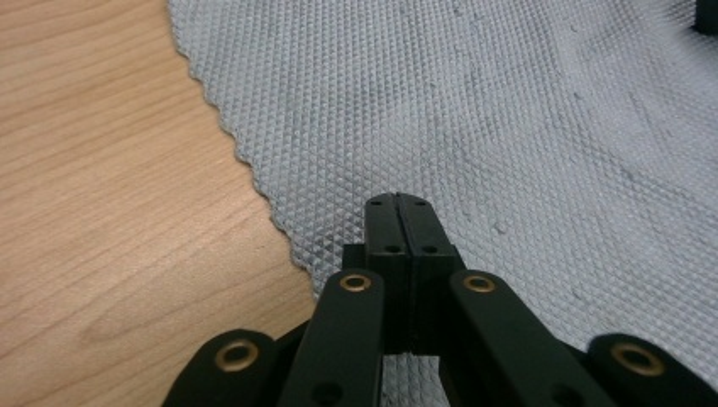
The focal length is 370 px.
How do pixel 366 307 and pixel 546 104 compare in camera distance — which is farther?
pixel 546 104

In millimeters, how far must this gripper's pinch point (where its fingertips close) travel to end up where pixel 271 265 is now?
49

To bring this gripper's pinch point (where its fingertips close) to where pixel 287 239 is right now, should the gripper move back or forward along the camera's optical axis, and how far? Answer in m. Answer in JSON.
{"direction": "forward", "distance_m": 0.025}

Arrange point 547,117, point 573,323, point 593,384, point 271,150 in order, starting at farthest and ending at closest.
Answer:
point 547,117 > point 271,150 > point 573,323 > point 593,384

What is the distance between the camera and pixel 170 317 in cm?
12.4

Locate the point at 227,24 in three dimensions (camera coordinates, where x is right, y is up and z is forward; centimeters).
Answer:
(-6.0, 8.2, 16.8)

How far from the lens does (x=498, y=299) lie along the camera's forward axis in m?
0.067

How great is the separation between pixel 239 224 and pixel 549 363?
4.46 inches

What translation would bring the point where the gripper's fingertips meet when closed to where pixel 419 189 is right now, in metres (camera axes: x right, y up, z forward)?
(0.015, 0.014, 0.040)

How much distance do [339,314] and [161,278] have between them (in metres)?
0.092

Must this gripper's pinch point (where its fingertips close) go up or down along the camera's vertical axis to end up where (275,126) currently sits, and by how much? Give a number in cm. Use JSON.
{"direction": "up", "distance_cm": 4.0}

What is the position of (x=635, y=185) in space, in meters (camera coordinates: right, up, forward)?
(0.124, 0.008, 0.163)

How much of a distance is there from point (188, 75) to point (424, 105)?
0.105 metres

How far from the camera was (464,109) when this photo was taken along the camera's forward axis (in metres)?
0.170

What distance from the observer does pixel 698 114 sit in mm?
182

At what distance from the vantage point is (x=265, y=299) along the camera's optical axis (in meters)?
0.130

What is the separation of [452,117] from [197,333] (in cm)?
13.5

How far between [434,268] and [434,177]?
0.267 ft

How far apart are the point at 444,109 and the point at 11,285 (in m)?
0.176

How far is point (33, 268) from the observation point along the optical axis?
123 millimetres

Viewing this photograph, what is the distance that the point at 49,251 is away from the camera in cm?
12.6

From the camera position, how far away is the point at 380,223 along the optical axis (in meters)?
0.093

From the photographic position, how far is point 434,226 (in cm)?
9.2

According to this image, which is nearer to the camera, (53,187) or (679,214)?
(53,187)

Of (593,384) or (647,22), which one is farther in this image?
(647,22)

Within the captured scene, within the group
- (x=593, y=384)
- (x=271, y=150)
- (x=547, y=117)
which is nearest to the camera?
(x=593, y=384)

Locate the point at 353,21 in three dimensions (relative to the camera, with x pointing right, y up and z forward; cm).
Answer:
(-0.3, 8.8, 17.6)
